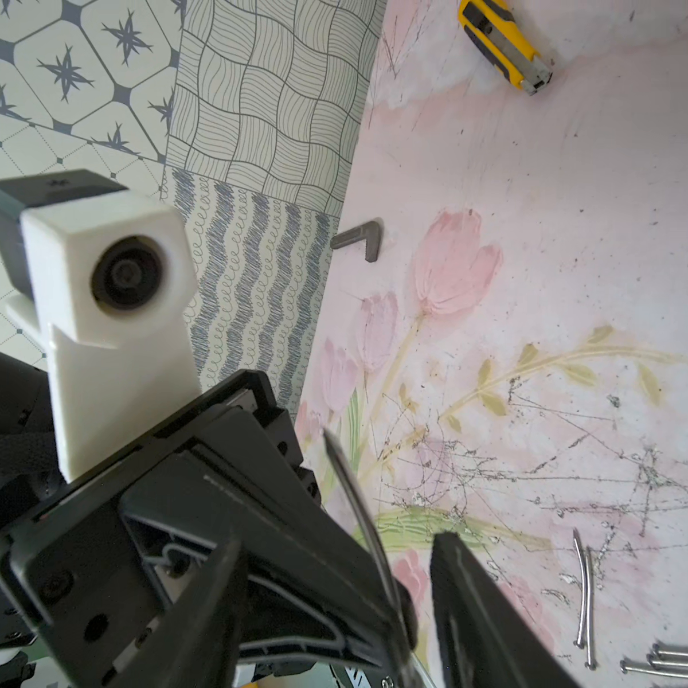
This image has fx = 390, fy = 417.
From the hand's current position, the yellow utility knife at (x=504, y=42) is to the right.
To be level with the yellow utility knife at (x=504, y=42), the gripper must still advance 0.369 meters.
